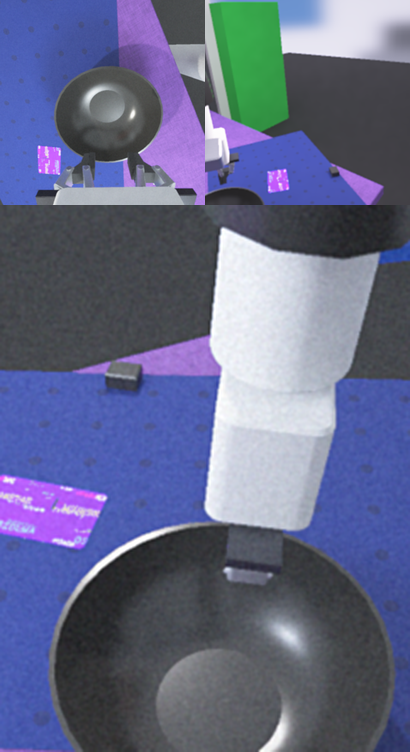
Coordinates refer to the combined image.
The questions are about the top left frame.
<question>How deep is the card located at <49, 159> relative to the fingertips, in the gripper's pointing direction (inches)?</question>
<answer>6.4 inches.</answer>
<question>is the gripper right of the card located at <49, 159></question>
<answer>Yes.</answer>
